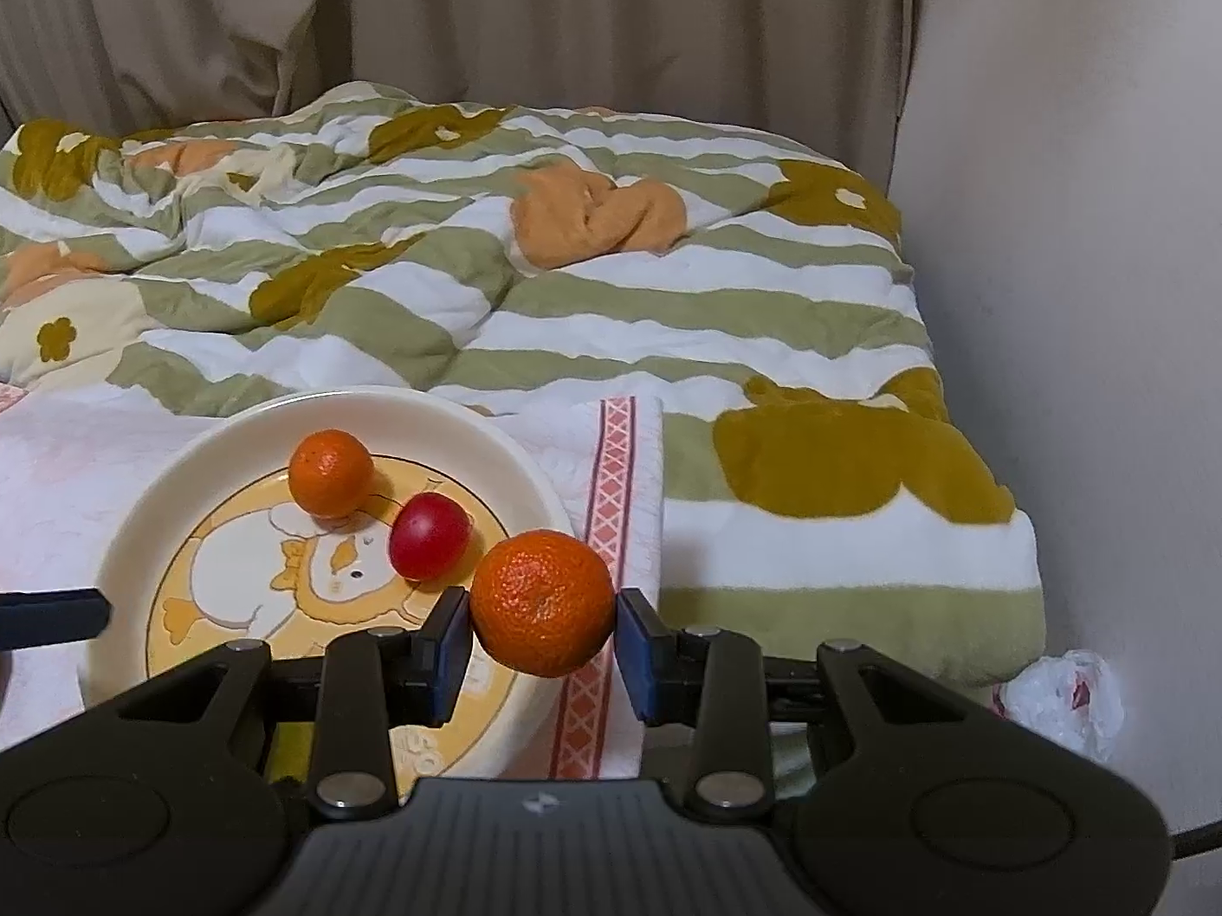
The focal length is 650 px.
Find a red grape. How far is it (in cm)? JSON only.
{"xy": [430, 532], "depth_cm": 23.9}
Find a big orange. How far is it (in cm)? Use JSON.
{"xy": [540, 590], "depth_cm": 13.4}
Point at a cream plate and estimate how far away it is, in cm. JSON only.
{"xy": [214, 556], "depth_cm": 25.8}
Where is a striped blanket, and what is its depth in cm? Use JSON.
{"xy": [214, 270], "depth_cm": 74.0}
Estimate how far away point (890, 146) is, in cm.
97.5
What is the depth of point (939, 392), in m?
0.501
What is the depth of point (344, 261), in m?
0.710
